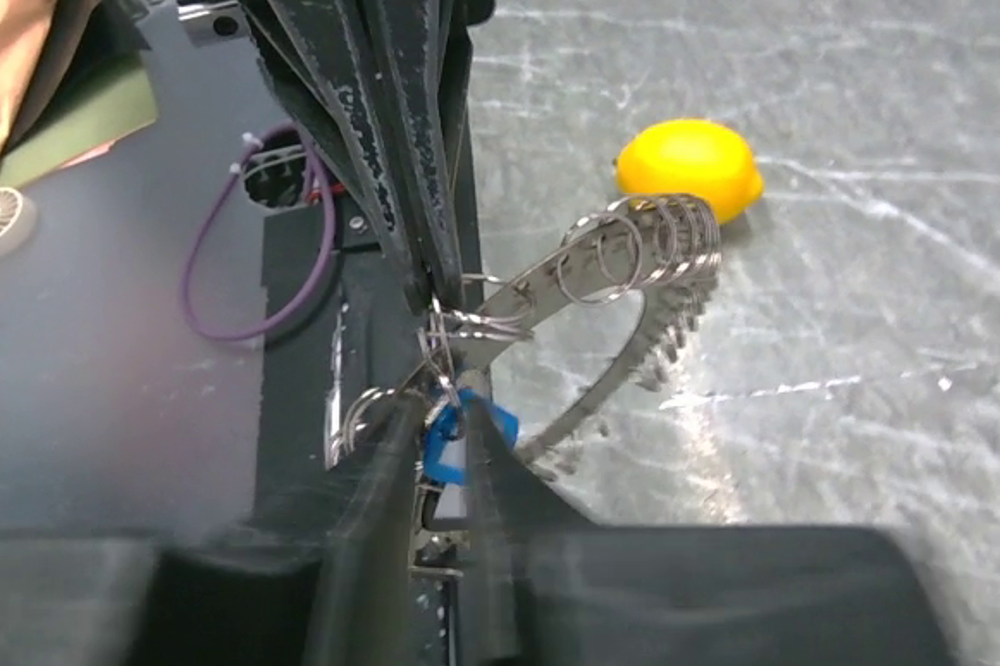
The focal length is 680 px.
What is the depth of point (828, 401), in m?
0.383
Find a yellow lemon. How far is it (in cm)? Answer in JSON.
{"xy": [696, 157], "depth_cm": 40.8}
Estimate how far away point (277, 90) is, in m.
0.165
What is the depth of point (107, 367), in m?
0.498
